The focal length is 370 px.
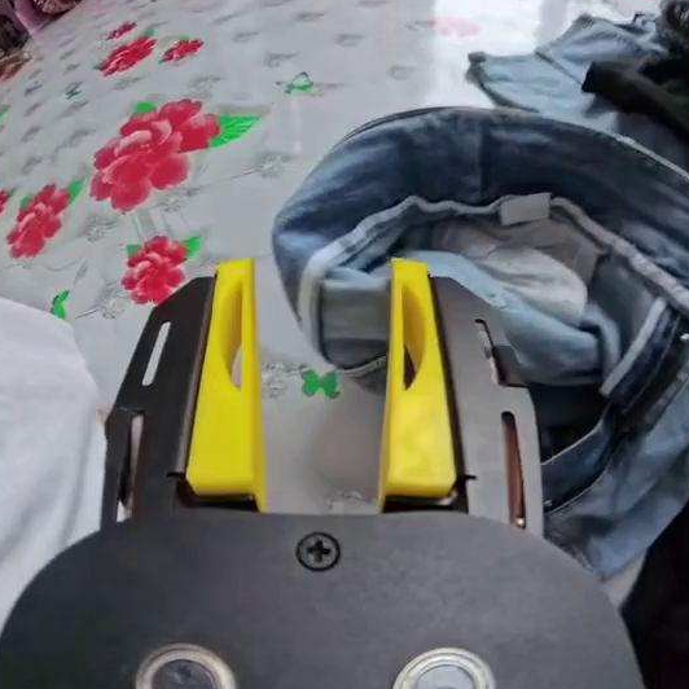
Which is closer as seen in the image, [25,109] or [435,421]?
[435,421]

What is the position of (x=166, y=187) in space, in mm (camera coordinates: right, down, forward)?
(-222, -190, 390)

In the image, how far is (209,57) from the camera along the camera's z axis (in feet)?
1.545

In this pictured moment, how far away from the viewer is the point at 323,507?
28.3 centimetres

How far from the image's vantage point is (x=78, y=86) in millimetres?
510

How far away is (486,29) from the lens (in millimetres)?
432

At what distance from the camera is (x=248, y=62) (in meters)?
0.452

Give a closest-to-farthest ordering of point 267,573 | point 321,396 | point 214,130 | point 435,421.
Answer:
point 267,573 → point 435,421 → point 321,396 → point 214,130

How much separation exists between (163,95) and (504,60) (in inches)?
21.42

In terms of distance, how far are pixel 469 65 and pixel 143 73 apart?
0.577 meters

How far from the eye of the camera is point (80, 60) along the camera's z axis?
0.551 meters

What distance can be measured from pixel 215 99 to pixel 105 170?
0.645 feet

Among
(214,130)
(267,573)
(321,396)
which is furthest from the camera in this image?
(214,130)

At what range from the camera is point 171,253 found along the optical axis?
361 millimetres

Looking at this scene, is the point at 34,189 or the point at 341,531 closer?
the point at 341,531

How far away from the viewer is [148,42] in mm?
523

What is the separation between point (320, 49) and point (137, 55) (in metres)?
0.417

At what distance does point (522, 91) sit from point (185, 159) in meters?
0.461

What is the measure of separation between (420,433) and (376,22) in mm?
666

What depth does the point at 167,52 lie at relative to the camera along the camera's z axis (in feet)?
1.625

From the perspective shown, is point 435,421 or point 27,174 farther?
point 27,174

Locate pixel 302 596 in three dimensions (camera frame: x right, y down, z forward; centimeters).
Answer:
(-0.5, 3.6, 4.7)

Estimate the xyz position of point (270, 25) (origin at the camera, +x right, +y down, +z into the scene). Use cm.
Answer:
(-12.4, -56.6, 48.2)
